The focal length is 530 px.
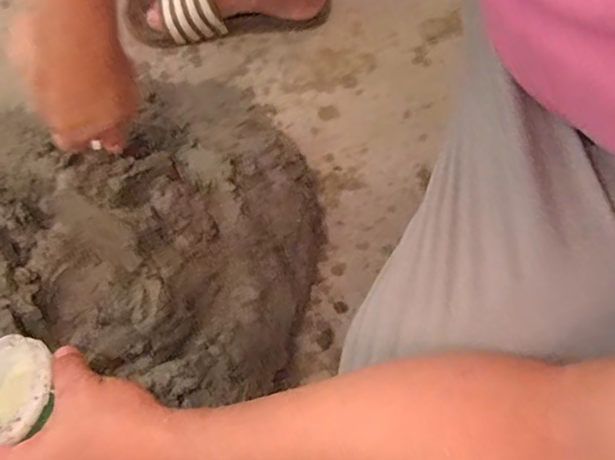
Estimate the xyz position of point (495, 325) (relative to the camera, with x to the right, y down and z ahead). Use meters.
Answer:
(0.112, 0.057, 0.321)

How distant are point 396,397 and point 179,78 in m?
0.547

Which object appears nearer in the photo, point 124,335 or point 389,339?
point 389,339

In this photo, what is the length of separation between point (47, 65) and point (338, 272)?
1.299ft

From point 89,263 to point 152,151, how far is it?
15.2 cm

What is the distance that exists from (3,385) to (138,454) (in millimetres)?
155

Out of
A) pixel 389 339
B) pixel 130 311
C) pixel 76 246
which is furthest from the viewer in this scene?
pixel 76 246

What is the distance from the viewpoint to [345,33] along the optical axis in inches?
28.76

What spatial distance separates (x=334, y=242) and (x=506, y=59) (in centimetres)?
36.3

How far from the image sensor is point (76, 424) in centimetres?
31.0

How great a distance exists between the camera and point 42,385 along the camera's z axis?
34.3cm

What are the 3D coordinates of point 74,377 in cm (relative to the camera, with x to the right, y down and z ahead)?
(-15.4, 9.8, 33.6)

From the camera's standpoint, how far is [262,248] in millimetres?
588

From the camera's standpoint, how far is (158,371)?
54.9cm

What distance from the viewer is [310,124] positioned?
69.4cm

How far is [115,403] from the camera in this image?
1.040 feet

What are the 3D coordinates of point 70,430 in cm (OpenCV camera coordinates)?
(-14.6, 12.3, 31.0)

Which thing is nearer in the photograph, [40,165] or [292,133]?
[40,165]

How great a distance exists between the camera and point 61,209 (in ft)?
1.976

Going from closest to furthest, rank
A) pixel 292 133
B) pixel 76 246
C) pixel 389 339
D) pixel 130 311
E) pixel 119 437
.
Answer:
pixel 119 437 < pixel 389 339 < pixel 130 311 < pixel 76 246 < pixel 292 133

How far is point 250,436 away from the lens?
0.947 ft

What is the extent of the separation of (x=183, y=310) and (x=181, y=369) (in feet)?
0.208

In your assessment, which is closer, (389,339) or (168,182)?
(389,339)
